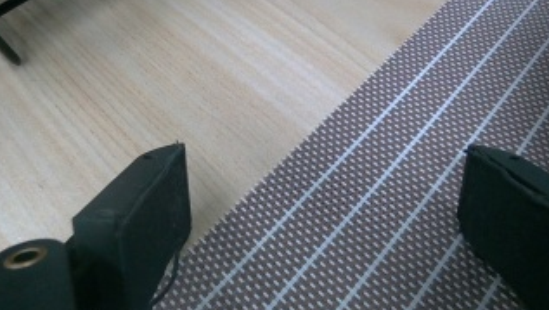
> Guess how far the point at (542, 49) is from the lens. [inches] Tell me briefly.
5.1 inches from the camera.
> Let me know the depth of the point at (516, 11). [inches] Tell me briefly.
Close to 5.4 inches.
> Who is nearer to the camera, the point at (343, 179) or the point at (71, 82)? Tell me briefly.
I'd say the point at (343, 179).
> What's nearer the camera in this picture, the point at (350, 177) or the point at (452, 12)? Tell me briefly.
The point at (350, 177).
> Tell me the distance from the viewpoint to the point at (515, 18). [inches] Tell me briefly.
Approximately 5.3 inches.
